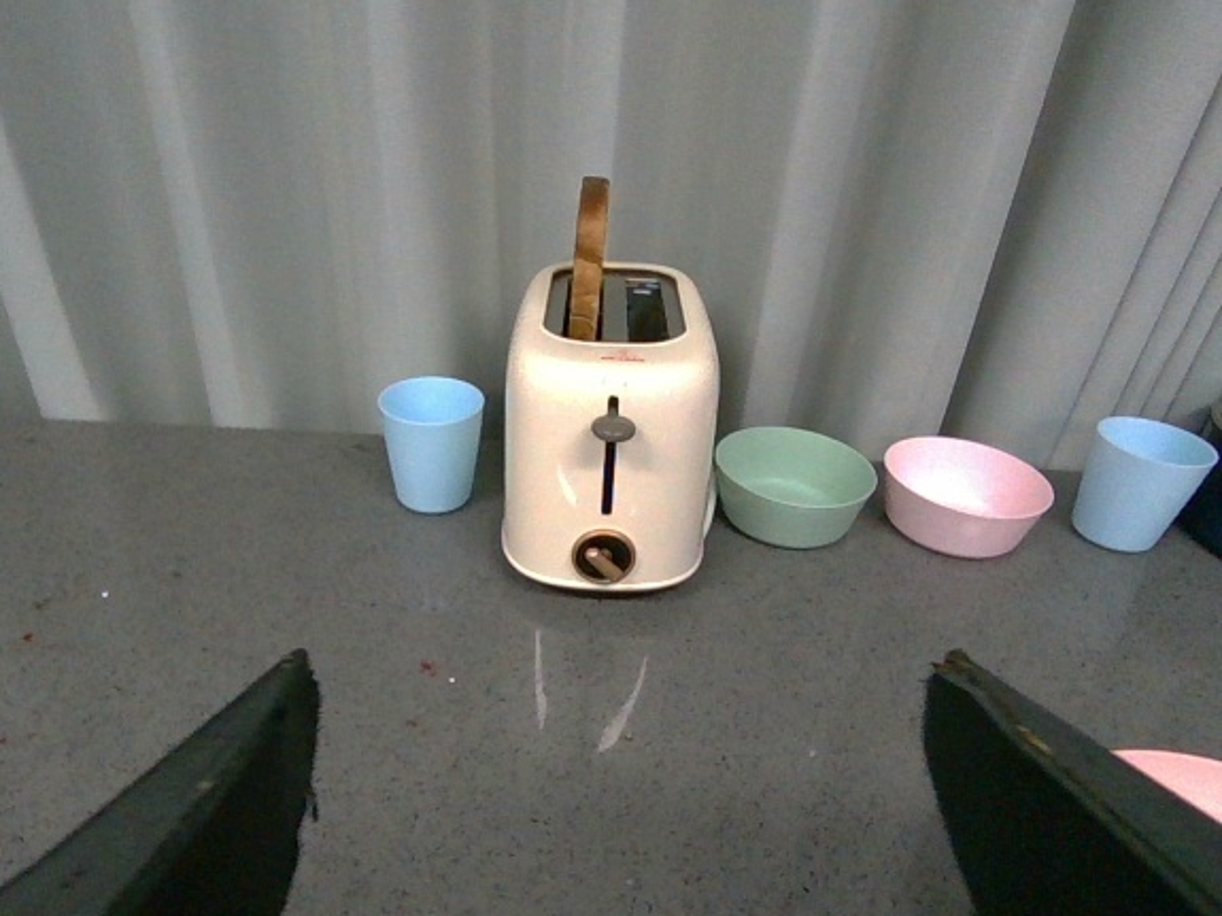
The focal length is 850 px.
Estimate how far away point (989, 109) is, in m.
0.55
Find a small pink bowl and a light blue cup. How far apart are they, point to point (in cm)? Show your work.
Small pink bowl: pixel (955, 511), depth ~ 59.4 cm
Light blue cup: pixel (1148, 464), depth ~ 59.0 cm
Offset in the image plane ~ 14.0 cm
Depth offset = 59.4 - 59.0 = 0.4 cm
Distance = sqrt(offset in the image plane**2 + depth offset**2) = sqrt(14.0**2 + 0.4**2) = 14.0 cm
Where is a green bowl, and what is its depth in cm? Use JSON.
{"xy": [793, 485], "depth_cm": 69.2}
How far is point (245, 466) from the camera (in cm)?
70.3
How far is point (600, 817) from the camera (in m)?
0.41
